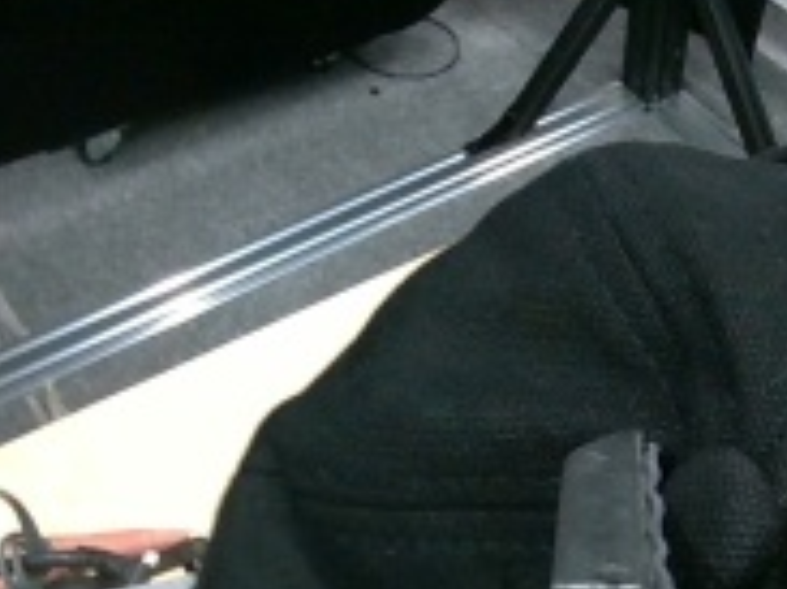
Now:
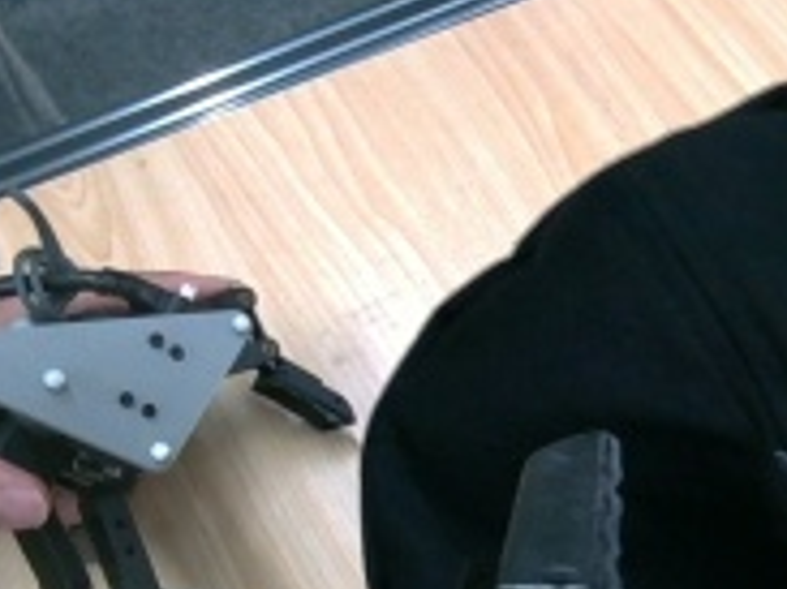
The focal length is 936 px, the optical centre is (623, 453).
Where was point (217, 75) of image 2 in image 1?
[174, 281]
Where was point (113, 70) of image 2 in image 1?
[75, 283]
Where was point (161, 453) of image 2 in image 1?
out of view
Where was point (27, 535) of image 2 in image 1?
out of view
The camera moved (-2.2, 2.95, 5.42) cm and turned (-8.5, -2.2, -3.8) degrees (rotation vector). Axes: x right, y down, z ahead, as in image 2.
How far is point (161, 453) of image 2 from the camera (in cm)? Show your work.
In image 1: out of view, so can't triangulate
Depth ≈ 28.4 cm
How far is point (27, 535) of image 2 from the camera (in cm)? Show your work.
In image 1: out of view, so can't triangulate
Depth ≈ 31.6 cm
